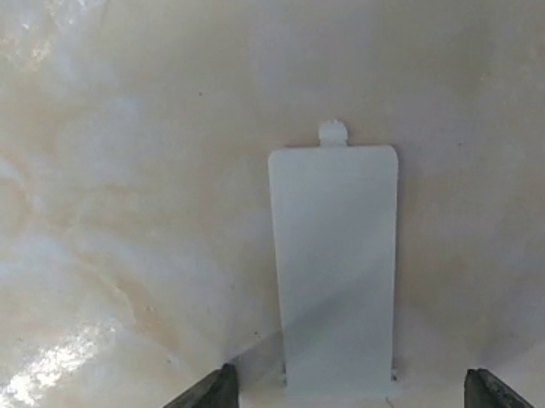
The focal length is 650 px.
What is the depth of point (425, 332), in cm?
14.7
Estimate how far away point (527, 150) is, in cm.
12.4
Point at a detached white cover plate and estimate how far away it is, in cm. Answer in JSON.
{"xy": [333, 181], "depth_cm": 12.5}
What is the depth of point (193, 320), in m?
0.14
